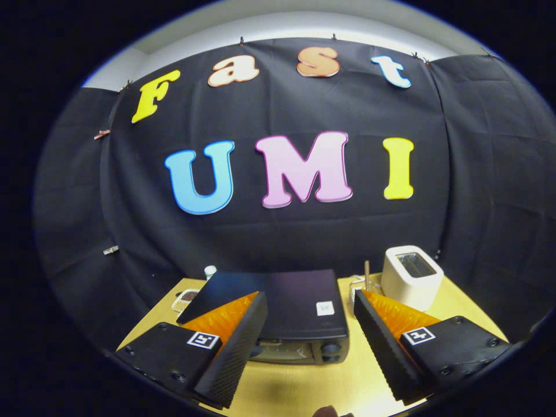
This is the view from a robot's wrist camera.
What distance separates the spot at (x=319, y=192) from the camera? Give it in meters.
0.785 m
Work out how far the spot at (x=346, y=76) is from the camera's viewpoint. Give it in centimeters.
66.4 cm
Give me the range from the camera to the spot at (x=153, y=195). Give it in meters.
0.822 m
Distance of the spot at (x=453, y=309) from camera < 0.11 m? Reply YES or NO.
NO
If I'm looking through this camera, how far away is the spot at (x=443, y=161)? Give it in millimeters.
713 mm
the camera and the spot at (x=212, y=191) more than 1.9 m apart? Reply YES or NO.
NO
